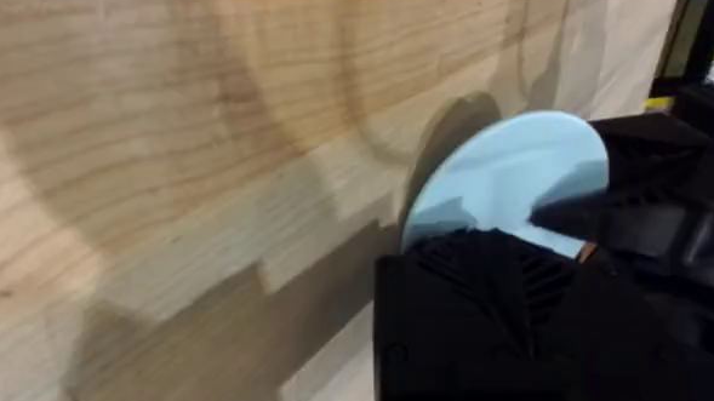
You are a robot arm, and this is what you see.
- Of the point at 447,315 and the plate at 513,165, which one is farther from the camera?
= plate at 513,165
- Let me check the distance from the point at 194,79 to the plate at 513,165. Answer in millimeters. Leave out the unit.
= 139
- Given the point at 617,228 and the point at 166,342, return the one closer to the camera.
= point at 166,342
